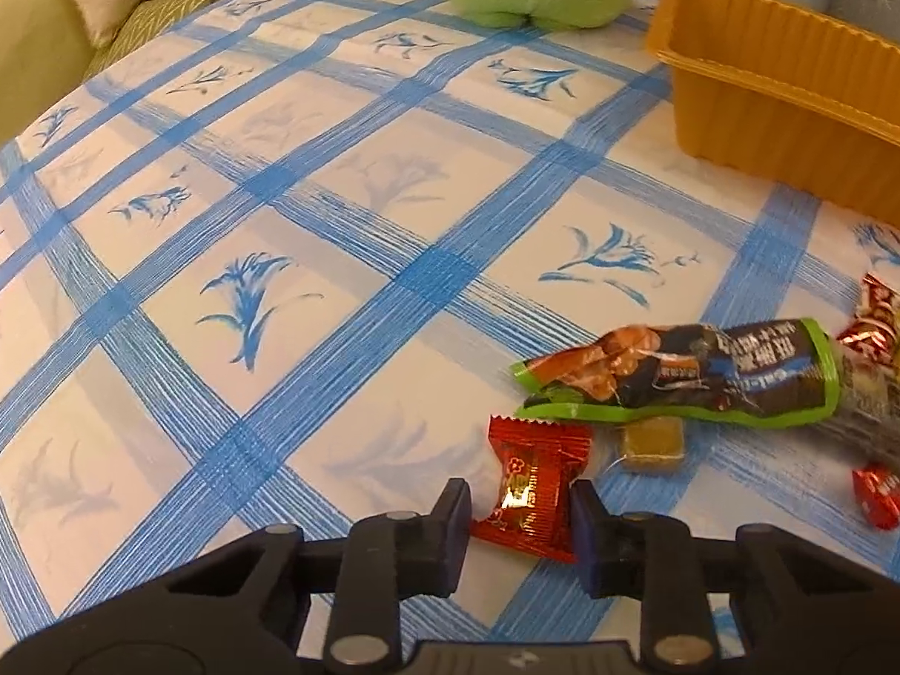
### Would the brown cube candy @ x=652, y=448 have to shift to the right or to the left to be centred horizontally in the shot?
Left.

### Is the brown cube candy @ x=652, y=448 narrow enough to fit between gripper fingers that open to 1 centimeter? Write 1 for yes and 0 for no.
0

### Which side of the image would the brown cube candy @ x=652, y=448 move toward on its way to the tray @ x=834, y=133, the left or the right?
Right.

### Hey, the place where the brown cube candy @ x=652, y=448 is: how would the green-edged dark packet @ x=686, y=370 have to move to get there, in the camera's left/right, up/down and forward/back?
Left 1.1 centimeters / down 2.6 centimeters / forward 0.0 centimeters.

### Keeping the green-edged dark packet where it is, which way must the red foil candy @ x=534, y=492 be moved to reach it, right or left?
Right.

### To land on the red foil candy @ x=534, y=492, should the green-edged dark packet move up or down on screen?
Down.

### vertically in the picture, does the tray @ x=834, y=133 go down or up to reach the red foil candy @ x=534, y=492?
Down.

